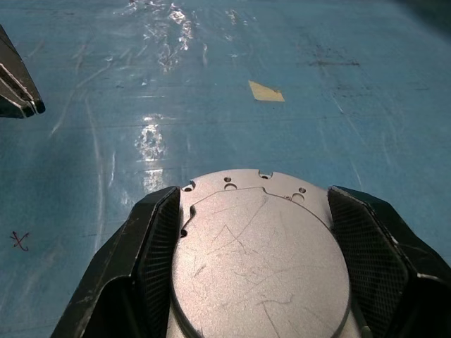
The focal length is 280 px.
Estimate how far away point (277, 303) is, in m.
0.073
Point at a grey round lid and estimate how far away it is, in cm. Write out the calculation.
Position in the image: (258, 265)
Edge pixels: (175, 254), (341, 254)
Apparent size = 341 - 175 = 166 px
True size: about 5.0 cm
Distance from the camera = focal length * true size / apparent size = 280 * 5.0 / 166 = 8.4 cm
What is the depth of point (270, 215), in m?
0.093
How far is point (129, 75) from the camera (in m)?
0.226
